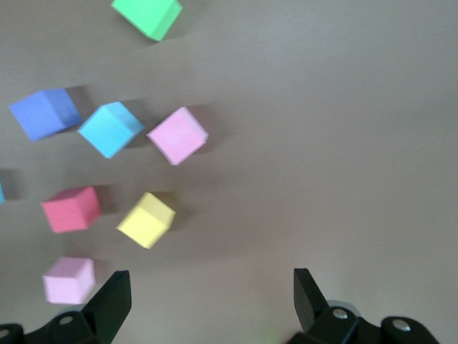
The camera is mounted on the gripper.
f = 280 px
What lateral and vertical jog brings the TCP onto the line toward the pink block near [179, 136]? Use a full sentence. You point straight at the pink block near [179, 136] after moving 6.6cm left and 8.5cm up.
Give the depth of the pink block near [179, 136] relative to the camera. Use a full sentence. From the look of it, the pink block near [179, 136] is 42.5cm from the camera.
